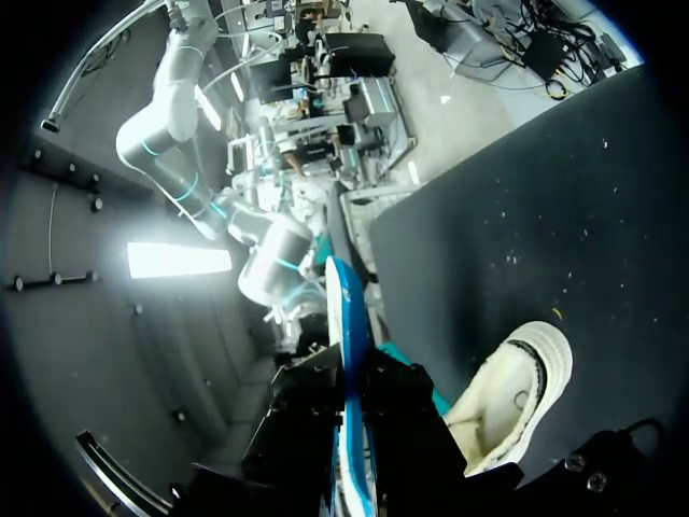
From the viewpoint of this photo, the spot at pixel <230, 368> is 3.518 meters away.
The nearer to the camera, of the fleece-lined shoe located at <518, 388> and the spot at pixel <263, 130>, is the fleece-lined shoe located at <518, 388>.
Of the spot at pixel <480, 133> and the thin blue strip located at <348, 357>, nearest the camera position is the thin blue strip located at <348, 357>.
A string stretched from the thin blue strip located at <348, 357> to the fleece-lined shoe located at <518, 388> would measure 0.149 meters.
